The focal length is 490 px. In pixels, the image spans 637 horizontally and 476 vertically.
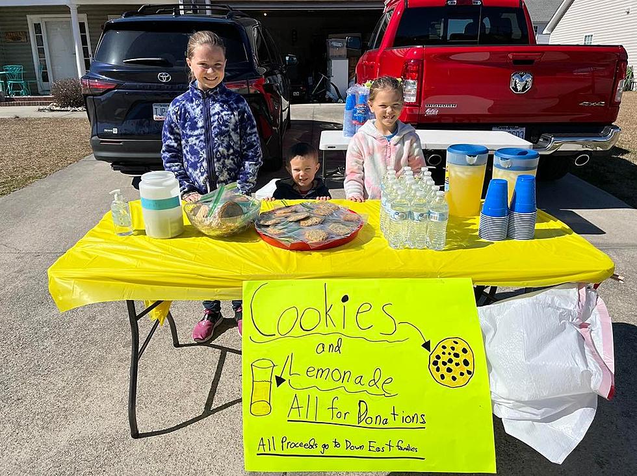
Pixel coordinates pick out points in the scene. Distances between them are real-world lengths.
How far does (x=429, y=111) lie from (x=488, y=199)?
9.48 feet

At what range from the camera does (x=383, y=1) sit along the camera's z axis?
14859 millimetres

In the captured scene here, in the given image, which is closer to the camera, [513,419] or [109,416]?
[513,419]

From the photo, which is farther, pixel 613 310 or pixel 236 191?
pixel 613 310

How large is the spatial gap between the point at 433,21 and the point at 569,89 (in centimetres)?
182

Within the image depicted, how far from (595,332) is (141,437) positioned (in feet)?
6.55

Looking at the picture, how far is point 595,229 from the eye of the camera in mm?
4879

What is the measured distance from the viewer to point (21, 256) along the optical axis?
4289 mm

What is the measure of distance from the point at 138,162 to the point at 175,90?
2.92ft

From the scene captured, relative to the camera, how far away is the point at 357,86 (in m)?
4.91

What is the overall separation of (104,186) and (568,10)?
30.9m

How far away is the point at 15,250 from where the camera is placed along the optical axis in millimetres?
4422

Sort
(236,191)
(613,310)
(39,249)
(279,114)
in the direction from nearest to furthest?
(236,191) → (613,310) → (39,249) → (279,114)

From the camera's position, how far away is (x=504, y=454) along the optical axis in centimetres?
221

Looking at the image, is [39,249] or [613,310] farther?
[39,249]

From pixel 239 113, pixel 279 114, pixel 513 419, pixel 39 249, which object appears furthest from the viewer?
pixel 279 114

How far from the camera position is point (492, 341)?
1783 millimetres

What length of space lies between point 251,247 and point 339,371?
63 centimetres

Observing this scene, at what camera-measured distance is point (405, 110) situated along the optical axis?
15.5 ft

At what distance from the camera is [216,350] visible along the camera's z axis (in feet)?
9.73

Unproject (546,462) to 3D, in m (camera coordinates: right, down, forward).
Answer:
(1.00, 0.99, 2.16)

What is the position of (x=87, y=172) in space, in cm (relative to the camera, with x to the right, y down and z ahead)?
(-351, -100, 746)

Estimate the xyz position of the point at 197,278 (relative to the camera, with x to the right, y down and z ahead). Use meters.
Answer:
(-0.45, 0.15, 1.83)
